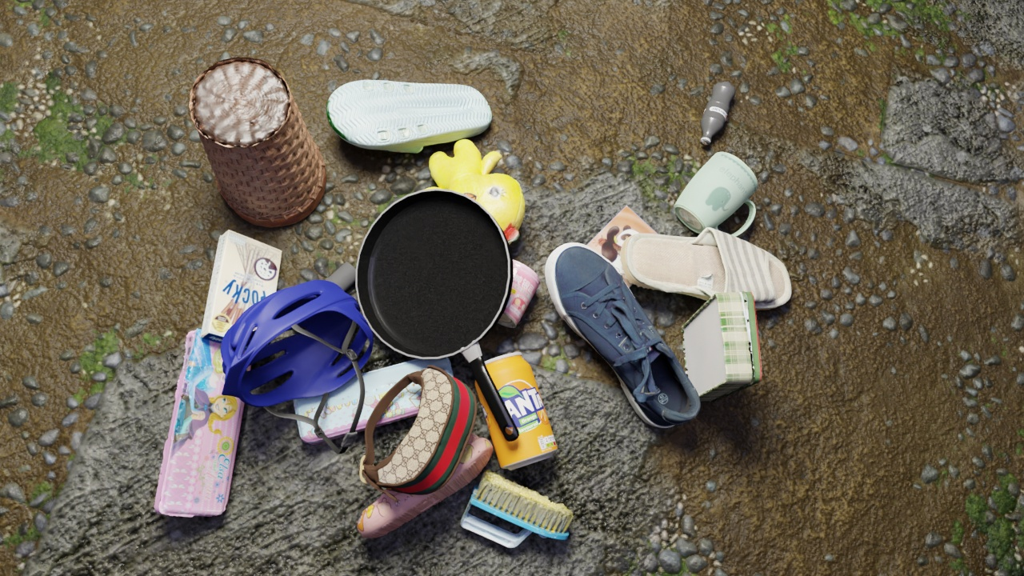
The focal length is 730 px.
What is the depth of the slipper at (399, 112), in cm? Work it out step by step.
Edge pixels: (326, 111), (492, 120)
Physical span across the line of sight ≈ 24.3 cm
Apparent span = √((492 - 326)² + (120 - 111)²) = 166 px
Distance from the camera = focal length × physical span / apparent span = 730 × 24.3 / 166 = 106.9 cm
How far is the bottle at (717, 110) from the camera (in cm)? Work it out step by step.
Edge pixels: (728, 81), (704, 146)
Physical span across the line of sight ≈ 10.8 cm
Apparent span = √((728 - 704)² + (146 - 81)²) = 69 px
Distance from the camera = focal length × physical span / apparent span = 730 × 10.8 / 69 = 114.3 cm
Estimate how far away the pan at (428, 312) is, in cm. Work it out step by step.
Edge pixels: (409, 194), (515, 438)
Physical span across the line of sight ≈ 34.9 cm
Apparent span = √((515 - 409)² + (438 - 194)²) = 266 px
Distance from the camera = focal length × physical span / apparent span = 730 × 34.9 / 266 = 95.8 cm
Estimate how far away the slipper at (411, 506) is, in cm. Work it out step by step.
Edge pixels: (358, 531), (492, 446)
Physical span across the line of sight ≈ 20.3 cm
Apparent span = √((492 - 358)² + (531 - 446)²) = 159 px
Distance from the camera = focal length × physical span / apparent span = 730 × 20.3 / 159 = 93.2 cm
